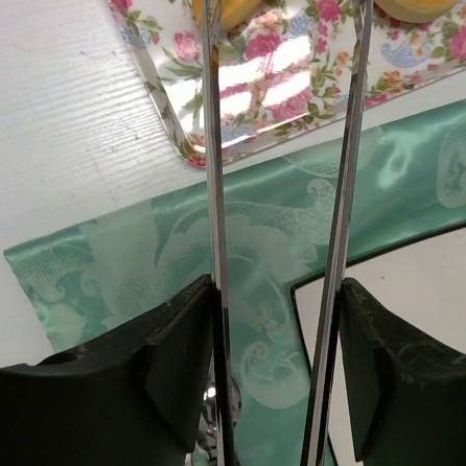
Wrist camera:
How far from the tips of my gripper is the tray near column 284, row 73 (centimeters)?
19.3 centimetres.
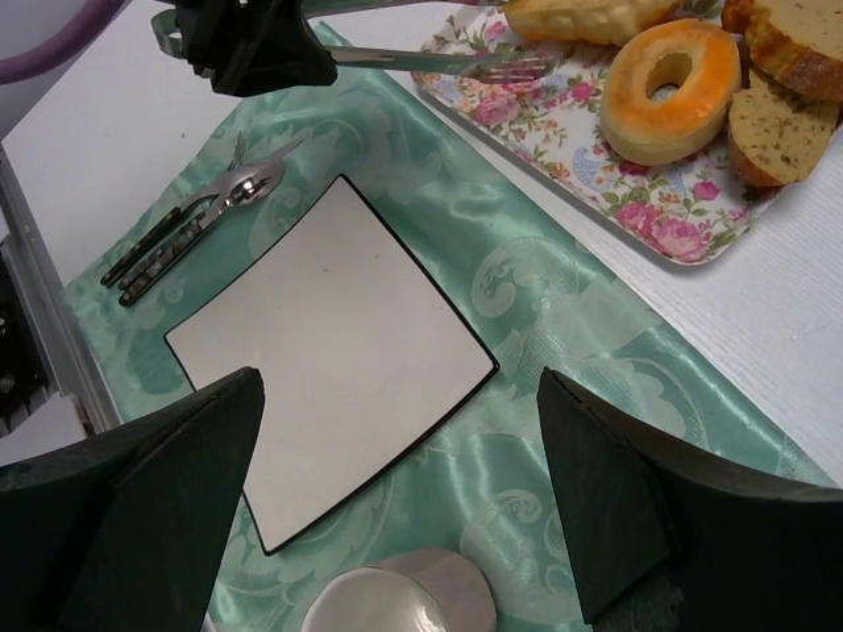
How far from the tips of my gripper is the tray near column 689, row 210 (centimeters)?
28.3 centimetres.
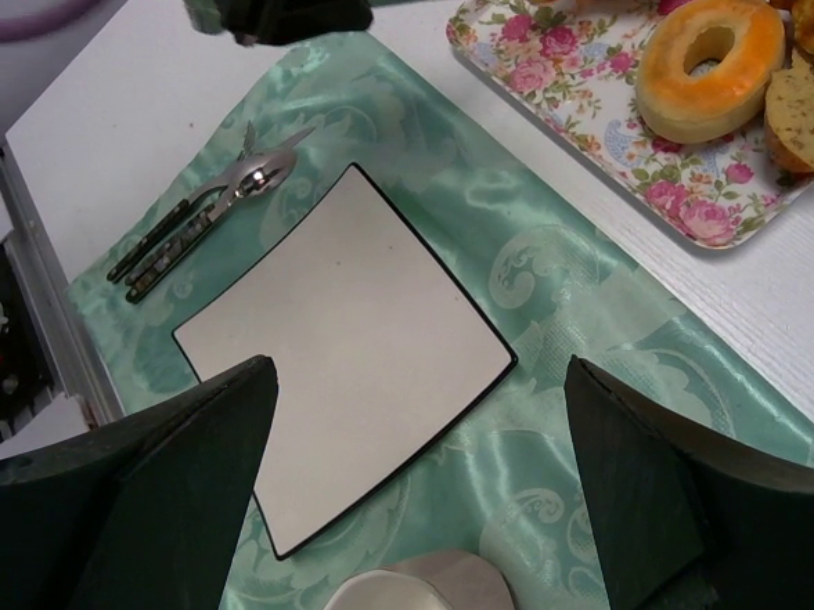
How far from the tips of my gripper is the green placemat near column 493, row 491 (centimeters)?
22.1 centimetres.
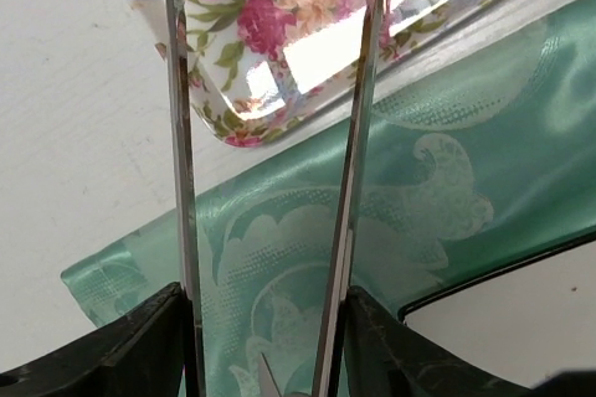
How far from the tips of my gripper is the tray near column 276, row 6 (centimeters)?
14.4 centimetres.
